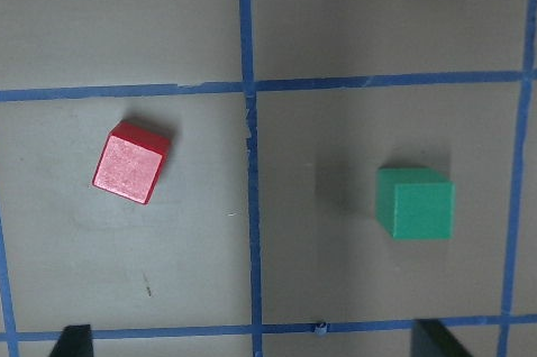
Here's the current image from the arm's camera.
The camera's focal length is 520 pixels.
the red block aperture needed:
5 cm
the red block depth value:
42 cm
